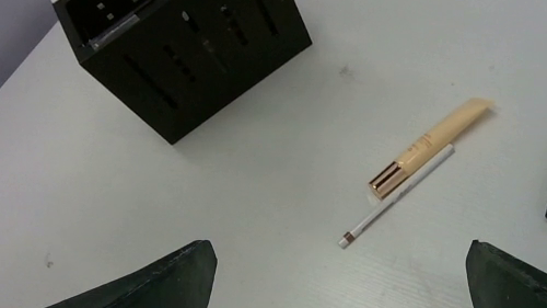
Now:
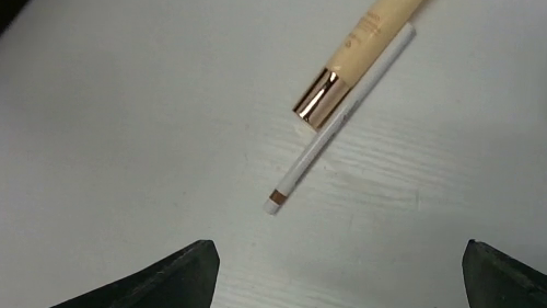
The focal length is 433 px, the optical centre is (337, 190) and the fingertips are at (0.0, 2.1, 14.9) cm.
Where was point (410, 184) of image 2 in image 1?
[439, 240]
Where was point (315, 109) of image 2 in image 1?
[383, 184]
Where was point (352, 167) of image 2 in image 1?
[401, 224]
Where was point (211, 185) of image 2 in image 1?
[306, 225]
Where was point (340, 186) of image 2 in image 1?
[391, 236]
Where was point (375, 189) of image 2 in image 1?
[415, 240]
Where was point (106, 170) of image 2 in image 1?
[240, 206]
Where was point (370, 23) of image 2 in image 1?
[425, 139]
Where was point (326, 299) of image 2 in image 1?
out of view
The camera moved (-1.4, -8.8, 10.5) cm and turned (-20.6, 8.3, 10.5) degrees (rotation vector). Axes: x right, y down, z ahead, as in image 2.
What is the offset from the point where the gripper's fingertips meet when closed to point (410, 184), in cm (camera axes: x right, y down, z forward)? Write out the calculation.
In image 1: (439, 240)
Lens distortion: small
With the camera's turn undone = (439, 240) rotated by (20.6, -8.3, -10.5) degrees = (369, 69)
Shift in y = 69 - 184 = -115 px
Pixels from centre = 69 - 190 = -121 px
Depth = (focal length * move down - pixels from centre * move ahead) / shift = (433 * (-8.8) - (-121) * 10.5) / (-115) = (-3810.4 - (-1270.5)) / (-115) = -2539.9 / (-115) = 22.1 cm
Right of the camera = (x - centre x) * depth / focal length = (410 - 337) * 22.1 / 433 = 3.7 cm
Down from the camera = (y - centre y) * depth / focal length = (184 - 190) * 22.1 / 433 = -0.3 cm
Offset = (right, down, depth) - fingertips = (3.7, -0.3, 22.1) - (0.0, 2.1, 14.9) = (3.7, -2.4, 7.2) cm
Is that point where the fingertips would close? no
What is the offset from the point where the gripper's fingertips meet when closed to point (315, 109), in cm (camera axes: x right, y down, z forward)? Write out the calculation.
In image 1: (383, 184)
Lens distortion: small
With the camera's turn undone = (383, 184) rotated by (20.6, -8.3, -10.5) degrees = (304, 18)
Shift in y = 18 - 109 = -91 px
Pixels from centre = 18 - 190 = -172 px
Depth = (focal length * move down - pixels from centre * move ahead) / shift = (433 * (-8.8) - (-172) * 10.5) / (-91) = (-3810.4 - (-1806)) / (-91) = -2004.4 / (-91) = 22.0 cm
Right of the camera = (x - centre x) * depth / focal length = (315 - 337) * 22.0 / 433 = -1.1 cm
Down from the camera = (y - centre y) * depth / focal length = (109 - 190) * 22.0 / 433 = -4.1 cm
Offset = (right, down, depth) - fingertips = (-1.1, -4.1, 22.0) - (0.0, 2.1, 14.9) = (-1.1, -6.2, 7.1) cm
Is that point where the fingertips would close? no
